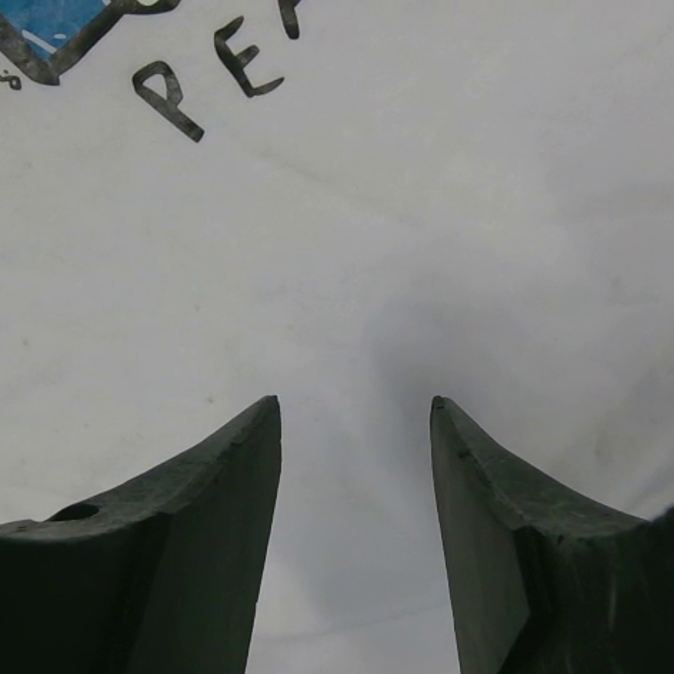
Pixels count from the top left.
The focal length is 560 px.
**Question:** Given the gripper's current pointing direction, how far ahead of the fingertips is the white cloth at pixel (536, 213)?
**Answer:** ~9.2cm

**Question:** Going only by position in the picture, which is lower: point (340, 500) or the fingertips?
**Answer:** Point (340, 500)

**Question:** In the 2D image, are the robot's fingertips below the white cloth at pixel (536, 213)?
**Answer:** Yes

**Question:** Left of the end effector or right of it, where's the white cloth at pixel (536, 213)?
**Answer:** Right

